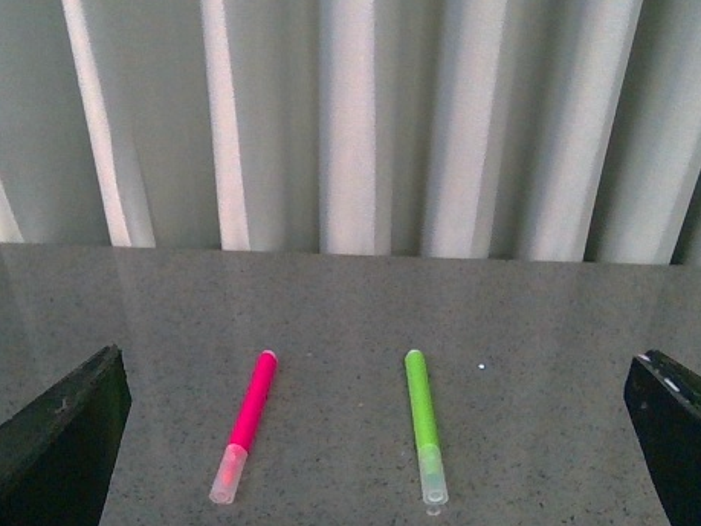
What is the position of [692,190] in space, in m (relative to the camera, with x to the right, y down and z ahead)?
(0.331, -0.071, 0.601)

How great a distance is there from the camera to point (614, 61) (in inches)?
20.88

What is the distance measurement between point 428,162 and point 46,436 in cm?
59.1

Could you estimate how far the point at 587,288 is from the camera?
61.8 centimetres

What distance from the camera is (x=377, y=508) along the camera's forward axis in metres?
0.391

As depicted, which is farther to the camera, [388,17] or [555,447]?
[388,17]

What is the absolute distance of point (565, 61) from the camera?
22.10 inches

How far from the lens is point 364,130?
1.900 feet

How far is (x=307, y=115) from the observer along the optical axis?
61.9 cm

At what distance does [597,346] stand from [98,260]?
49.7 centimetres

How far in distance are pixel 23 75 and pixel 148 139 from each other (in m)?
0.134

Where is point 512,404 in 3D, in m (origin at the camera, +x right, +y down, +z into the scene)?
(0.122, 0.106, 0.472)

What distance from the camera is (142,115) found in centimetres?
59.4

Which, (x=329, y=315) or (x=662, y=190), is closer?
(x=329, y=315)

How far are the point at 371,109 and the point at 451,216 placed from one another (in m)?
0.148

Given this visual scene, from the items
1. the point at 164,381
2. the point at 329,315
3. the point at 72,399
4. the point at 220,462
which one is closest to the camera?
the point at 72,399

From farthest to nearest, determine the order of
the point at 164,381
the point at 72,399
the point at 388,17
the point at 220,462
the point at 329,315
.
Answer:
the point at 329,315, the point at 388,17, the point at 164,381, the point at 220,462, the point at 72,399

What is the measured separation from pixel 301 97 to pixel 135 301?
0.855 feet

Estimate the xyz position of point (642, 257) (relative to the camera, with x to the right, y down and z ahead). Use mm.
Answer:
(307, -6, 657)

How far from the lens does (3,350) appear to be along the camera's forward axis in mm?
511

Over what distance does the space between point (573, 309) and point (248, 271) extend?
12.61 inches

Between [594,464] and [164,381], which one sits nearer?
[594,464]

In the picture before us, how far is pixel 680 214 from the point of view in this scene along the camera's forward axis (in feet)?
2.033
